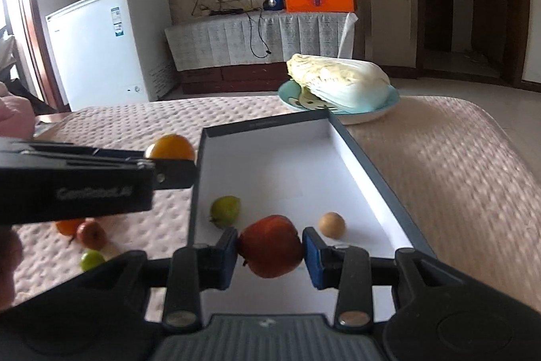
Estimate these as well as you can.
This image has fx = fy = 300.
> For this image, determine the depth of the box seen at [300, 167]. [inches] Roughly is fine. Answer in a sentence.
I'd estimate 14 in.
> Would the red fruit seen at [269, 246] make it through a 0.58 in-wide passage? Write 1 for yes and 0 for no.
0
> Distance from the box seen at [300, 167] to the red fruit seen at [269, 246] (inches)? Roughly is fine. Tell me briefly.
9 in
